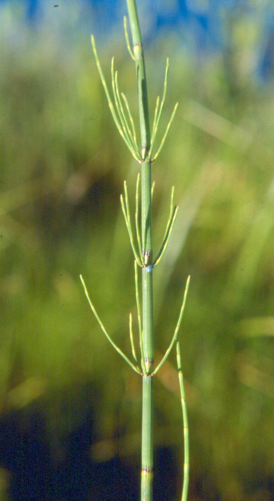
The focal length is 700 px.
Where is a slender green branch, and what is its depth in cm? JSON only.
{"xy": [112, 108], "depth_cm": 27.2}
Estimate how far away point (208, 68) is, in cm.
35.4
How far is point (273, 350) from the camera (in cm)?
36.3
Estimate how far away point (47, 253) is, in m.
0.348
